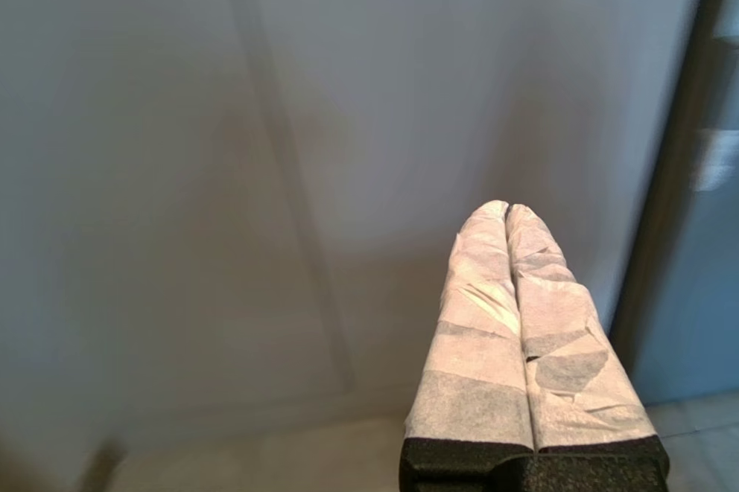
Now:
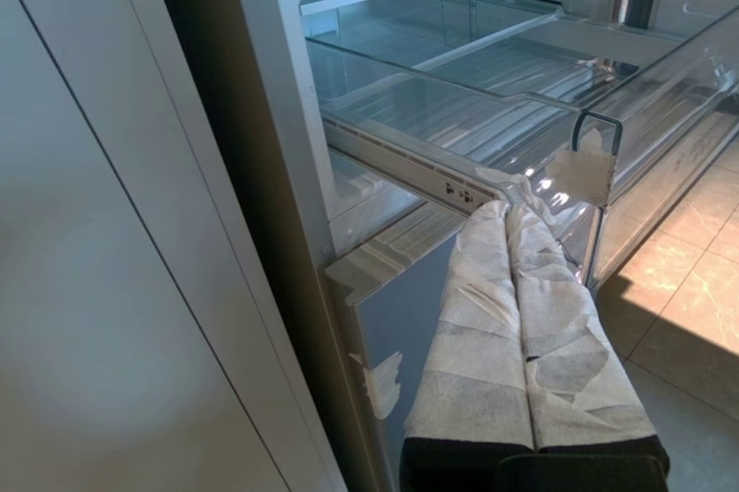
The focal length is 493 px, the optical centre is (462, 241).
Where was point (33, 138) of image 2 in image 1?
out of view
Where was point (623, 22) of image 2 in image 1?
out of view
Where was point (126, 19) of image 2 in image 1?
out of view
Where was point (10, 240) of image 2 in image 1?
out of view
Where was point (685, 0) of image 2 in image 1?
out of view
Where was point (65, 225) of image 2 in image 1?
out of view
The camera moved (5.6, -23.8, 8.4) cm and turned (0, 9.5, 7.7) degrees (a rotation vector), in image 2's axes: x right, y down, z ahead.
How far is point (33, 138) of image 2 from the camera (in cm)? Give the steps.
Same point in image 1: out of view, so can't triangulate
Estimated depth ≈ 26.6 cm
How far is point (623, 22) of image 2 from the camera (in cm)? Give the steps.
Same point in image 1: out of view, so can't triangulate
Estimated depth ≈ 69.6 cm
